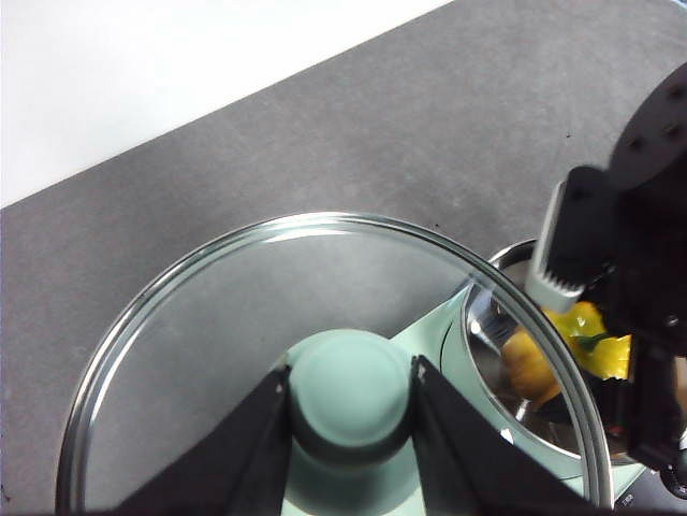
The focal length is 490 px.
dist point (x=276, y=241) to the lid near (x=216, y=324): 32 cm
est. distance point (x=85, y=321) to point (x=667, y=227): 47 cm
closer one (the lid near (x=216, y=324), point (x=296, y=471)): point (x=296, y=471)
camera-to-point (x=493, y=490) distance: 7 cm
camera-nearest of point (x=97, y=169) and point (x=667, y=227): point (x=667, y=227)
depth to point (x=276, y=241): 17 cm
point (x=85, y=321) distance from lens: 46 cm
